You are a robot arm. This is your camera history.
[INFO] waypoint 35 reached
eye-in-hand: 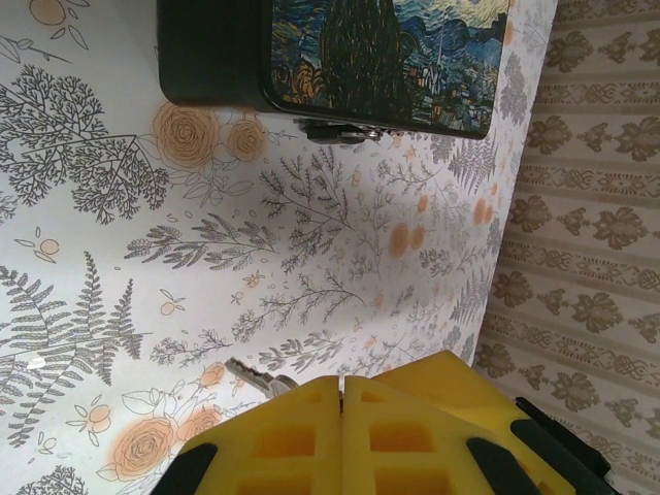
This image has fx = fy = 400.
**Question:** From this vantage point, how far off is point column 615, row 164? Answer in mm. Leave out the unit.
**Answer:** 642

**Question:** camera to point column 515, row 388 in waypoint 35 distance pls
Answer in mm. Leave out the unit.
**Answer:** 733

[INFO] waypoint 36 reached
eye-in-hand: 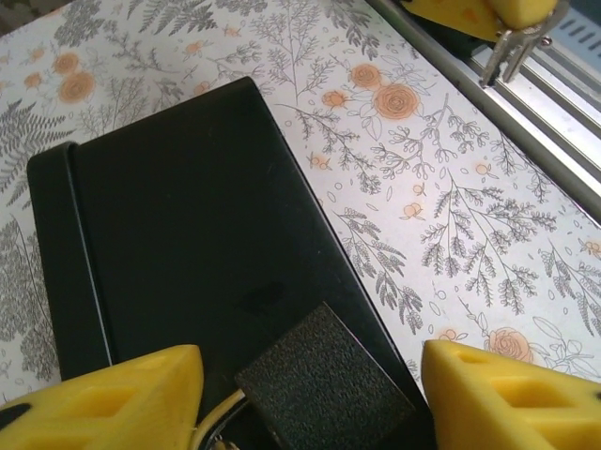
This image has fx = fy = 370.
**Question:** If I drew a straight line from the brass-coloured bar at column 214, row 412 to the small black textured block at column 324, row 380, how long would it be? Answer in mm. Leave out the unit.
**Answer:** 30

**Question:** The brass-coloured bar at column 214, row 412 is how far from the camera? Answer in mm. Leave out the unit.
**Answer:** 89

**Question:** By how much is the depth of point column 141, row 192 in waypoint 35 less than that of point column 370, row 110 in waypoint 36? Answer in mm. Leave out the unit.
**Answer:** 116

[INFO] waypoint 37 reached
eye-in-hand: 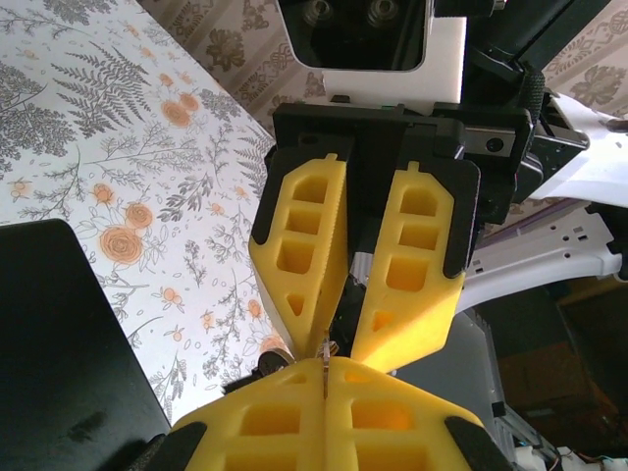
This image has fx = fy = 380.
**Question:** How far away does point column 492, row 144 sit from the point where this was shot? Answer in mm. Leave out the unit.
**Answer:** 144

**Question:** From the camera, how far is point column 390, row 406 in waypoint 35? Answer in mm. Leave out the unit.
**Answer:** 74

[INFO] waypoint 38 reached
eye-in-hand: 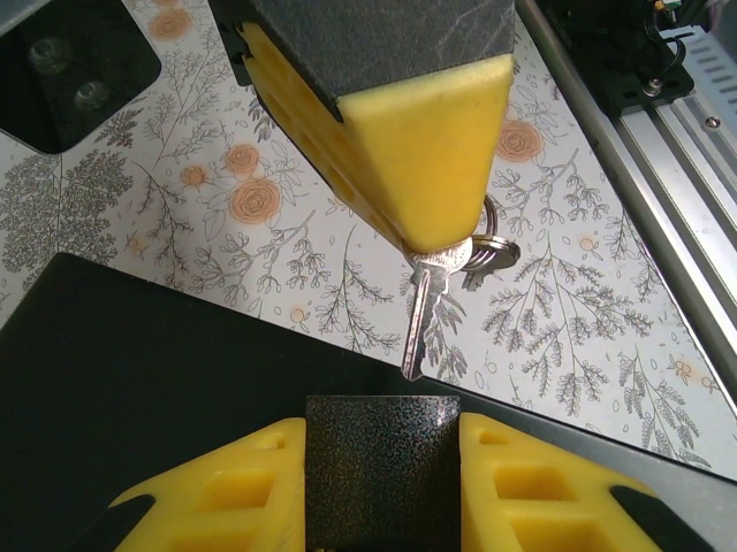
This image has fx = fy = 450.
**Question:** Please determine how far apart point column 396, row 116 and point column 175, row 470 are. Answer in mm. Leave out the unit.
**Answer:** 69

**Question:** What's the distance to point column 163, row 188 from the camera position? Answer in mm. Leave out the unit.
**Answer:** 343

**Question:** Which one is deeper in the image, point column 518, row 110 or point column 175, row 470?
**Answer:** point column 518, row 110

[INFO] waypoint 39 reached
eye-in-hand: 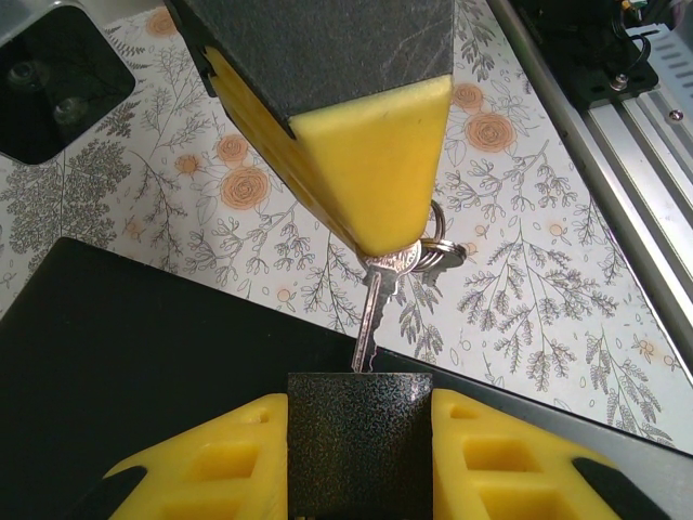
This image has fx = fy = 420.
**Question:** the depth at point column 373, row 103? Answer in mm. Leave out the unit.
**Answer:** 81

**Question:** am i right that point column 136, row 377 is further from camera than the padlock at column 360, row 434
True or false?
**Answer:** true

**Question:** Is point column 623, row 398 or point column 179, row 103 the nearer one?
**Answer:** point column 623, row 398

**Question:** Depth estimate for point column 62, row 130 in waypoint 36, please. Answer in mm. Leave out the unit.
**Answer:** 366

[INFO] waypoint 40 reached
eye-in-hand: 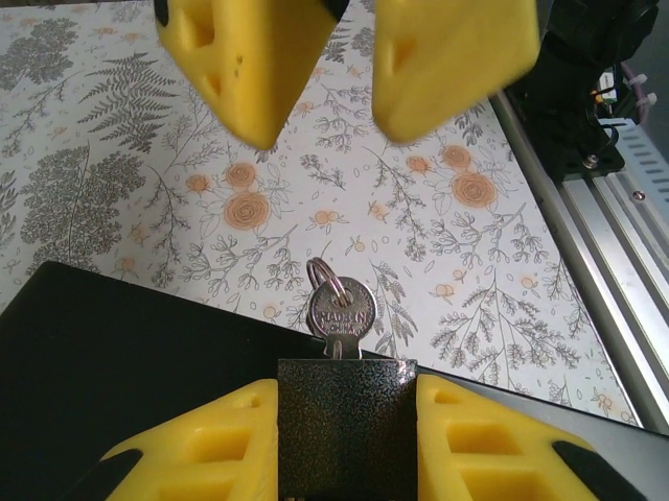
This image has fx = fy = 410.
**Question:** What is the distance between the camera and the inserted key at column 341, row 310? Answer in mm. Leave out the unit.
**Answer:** 98

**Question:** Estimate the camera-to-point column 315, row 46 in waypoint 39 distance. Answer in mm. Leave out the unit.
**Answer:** 79

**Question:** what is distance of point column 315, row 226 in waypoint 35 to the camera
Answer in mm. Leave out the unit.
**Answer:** 325

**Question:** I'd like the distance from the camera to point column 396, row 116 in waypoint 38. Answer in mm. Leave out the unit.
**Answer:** 78

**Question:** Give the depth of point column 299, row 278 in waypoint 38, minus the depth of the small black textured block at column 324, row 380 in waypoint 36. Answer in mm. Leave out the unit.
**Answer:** 226

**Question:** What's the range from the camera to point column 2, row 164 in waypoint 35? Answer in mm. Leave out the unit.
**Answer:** 168

